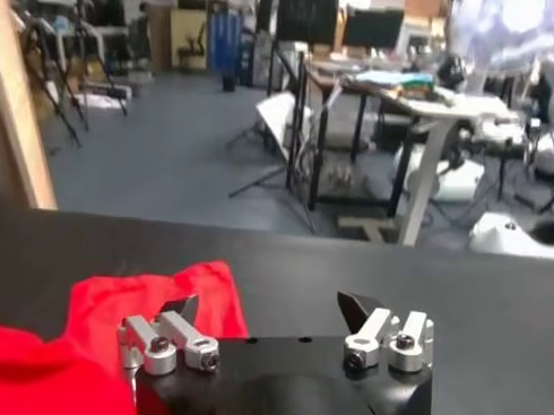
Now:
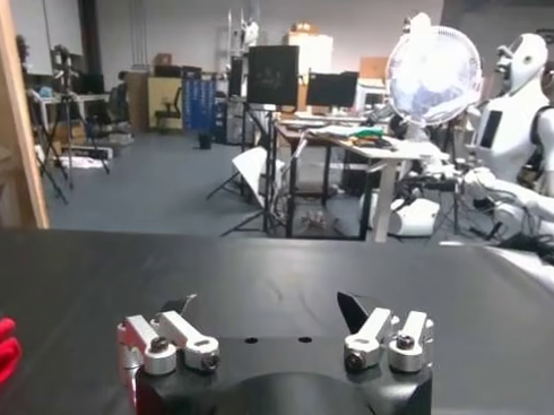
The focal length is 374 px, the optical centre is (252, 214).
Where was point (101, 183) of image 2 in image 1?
[117, 126]
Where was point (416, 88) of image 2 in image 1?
[490, 27]
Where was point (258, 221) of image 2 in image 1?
[281, 176]
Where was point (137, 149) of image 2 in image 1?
[157, 90]
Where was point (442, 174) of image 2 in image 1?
[509, 139]
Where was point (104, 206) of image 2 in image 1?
[119, 151]
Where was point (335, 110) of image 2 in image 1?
[374, 52]
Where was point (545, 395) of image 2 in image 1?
out of view
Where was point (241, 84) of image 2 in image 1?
[270, 19]
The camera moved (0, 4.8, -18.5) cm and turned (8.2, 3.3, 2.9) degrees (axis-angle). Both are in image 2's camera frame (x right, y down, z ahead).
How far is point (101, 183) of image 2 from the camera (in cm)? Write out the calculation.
In image 1: (117, 126)
Lens distortion: small
Corrected for the turn = (117, 126) rotated by (-8.2, -3.3, -2.9) degrees = (92, 187)
Parallax in x = 92 - 101 = -9 px, too small to triangulate
Estimated depth ≈ 372.3 cm
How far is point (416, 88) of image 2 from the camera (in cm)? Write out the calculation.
In image 1: (490, 27)
Lens distortion: small
Corrected for the turn = (490, 27) rotated by (-8.2, -3.3, -2.9) degrees = (441, 85)
Parallax in x = 441 - 416 = 25 px
Pixels from centre = 441 - 252 = 189 px
Depth = (focal length * move right - pixels from centre * move ahead) / parallax = (374 * 0 - 189 * (-18.5)) / 25 = (0 - (-3496.5)) / 25 = 3496.5 / 25 = 139.9 cm
